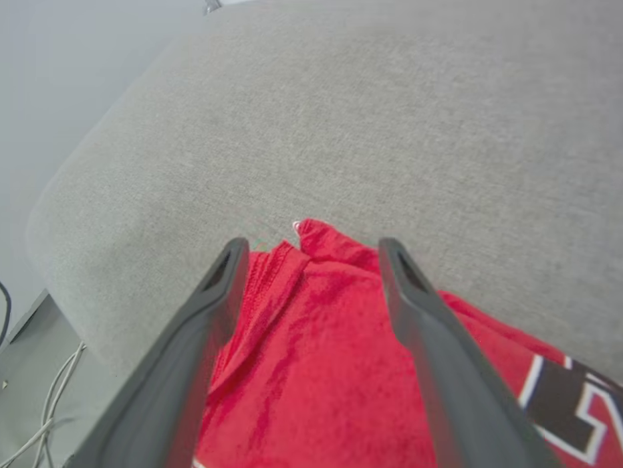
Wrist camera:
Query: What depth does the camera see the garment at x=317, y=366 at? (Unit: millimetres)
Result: 162 mm
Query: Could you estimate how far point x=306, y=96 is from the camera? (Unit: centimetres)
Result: 30.8 cm
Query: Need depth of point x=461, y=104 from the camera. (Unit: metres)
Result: 0.239 m
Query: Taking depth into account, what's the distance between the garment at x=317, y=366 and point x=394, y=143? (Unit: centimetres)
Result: 16.5 cm
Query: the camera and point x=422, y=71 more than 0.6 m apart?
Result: no
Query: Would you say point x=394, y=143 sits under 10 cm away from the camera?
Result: no
